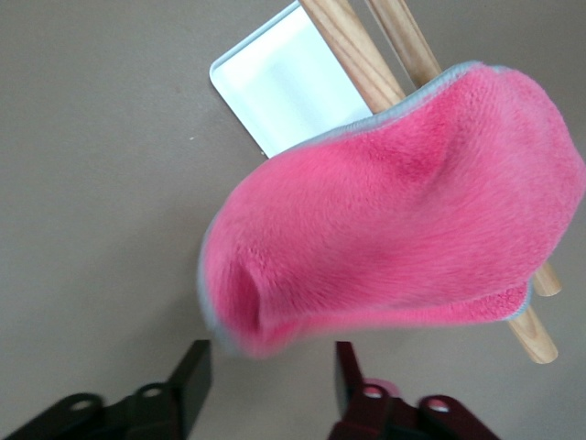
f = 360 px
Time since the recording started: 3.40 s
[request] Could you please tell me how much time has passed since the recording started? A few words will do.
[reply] 3.40 s
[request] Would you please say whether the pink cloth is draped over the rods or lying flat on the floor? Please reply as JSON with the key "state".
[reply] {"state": "draped over the rods"}
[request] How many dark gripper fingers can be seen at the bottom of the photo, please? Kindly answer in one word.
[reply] Two
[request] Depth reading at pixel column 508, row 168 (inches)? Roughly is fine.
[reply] Pixel column 508, row 168 appears at a camera distance of 5 inches.
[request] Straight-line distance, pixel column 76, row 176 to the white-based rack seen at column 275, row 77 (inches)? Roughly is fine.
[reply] In the real scene, pixel column 76, row 176 and the white-based rack seen at column 275, row 77 are separated by 6 inches, point to point.
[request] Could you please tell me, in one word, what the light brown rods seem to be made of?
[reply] Wood
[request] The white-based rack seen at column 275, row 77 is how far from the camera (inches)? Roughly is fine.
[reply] Measured from the camera, the white-based rack seen at column 275, row 77 is 10 inches away.
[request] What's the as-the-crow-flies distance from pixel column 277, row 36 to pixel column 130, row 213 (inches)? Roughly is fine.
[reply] Measured in 3D, the distance from pixel column 277, row 36 to pixel column 130, row 213 is 6 inches.
